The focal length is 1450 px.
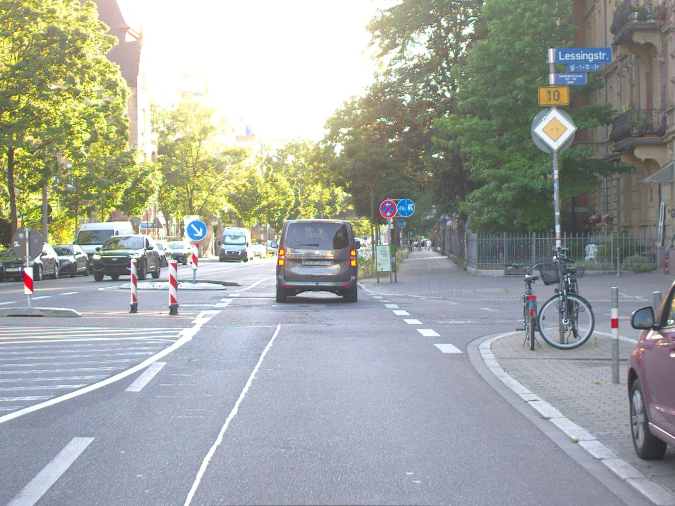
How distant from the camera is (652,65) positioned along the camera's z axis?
50912 mm

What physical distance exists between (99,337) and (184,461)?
1109 cm

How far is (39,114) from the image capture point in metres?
54.0

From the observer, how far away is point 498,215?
5078 cm

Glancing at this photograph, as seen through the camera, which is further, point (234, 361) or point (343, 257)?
point (343, 257)

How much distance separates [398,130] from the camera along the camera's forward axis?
220 ft

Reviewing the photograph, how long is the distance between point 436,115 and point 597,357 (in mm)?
41370

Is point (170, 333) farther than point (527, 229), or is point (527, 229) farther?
point (527, 229)

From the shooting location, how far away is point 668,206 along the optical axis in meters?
47.8

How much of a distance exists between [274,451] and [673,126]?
38.0 meters

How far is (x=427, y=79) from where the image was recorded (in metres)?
58.8

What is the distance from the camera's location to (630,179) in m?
57.0

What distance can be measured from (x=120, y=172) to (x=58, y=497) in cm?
6579

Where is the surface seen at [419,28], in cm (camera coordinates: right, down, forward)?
(333, -905, 5881)

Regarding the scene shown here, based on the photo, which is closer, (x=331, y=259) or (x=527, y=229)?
(x=331, y=259)

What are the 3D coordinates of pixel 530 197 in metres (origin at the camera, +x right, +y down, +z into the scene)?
(6.73, -1.93, 50.64)

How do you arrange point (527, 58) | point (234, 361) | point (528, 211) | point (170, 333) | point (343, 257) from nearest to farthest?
point (234, 361)
point (170, 333)
point (343, 257)
point (527, 58)
point (528, 211)

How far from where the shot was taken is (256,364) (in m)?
16.4

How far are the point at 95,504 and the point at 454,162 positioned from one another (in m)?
52.6

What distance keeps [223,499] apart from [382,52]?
59250 mm

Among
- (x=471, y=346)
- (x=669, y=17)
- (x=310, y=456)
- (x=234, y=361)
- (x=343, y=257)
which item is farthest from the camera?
(x=669, y=17)

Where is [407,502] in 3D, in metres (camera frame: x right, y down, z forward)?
(0.40, 1.41, 8.22)

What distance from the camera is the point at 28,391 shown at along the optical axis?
13.4 m
